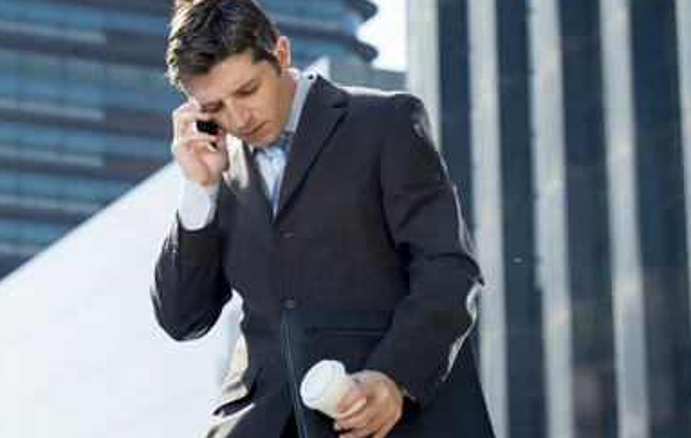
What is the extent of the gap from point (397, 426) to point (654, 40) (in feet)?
79.9

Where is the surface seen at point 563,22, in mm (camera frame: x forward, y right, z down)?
(30020, 3404, -3068)

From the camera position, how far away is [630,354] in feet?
87.8

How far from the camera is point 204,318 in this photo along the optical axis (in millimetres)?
4171

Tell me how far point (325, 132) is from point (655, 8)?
24307 mm

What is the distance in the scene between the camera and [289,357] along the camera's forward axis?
363cm

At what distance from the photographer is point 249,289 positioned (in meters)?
3.98

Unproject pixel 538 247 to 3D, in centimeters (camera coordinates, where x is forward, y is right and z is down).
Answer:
(3063, 307, 46)

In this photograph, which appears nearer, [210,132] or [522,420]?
[210,132]

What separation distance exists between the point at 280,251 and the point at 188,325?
35 cm

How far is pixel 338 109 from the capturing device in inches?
157

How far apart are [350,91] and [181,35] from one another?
493mm

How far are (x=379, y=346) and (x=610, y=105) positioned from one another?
2465 cm

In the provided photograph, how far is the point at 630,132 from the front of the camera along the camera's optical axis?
1078 inches

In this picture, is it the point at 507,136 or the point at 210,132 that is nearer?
the point at 210,132

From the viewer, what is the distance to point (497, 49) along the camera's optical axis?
32.4m

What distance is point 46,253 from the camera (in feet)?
178

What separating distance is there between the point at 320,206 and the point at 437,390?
457 millimetres

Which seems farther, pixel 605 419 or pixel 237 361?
pixel 605 419

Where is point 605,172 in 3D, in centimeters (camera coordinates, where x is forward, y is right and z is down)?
(2887, 389, -70)

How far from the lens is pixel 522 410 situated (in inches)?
1190
